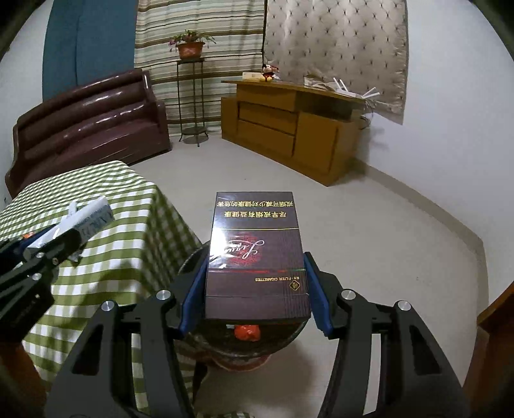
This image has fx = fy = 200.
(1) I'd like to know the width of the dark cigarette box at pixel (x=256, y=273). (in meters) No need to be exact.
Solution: 0.05
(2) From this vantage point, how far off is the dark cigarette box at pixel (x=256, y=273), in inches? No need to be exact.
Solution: 4
